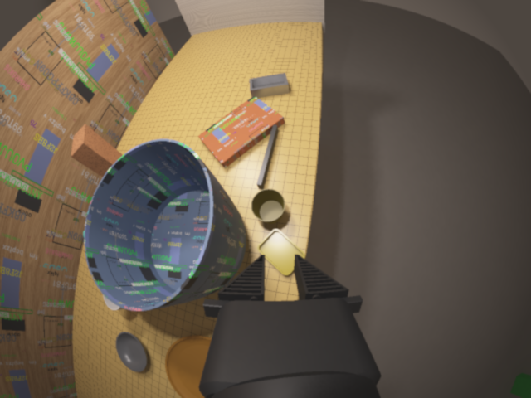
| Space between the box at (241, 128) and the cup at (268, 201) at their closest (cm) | 10.2 |
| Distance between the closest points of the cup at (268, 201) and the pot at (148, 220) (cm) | 2.1 |
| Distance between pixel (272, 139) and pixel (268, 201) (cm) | 11.6 |
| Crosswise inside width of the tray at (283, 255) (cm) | 4.2 |
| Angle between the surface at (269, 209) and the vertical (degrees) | 90 |
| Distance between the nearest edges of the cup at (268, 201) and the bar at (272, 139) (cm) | 2.1 |
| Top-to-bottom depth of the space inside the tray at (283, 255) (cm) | 0.9 |
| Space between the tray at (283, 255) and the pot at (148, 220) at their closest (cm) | 2.1 |
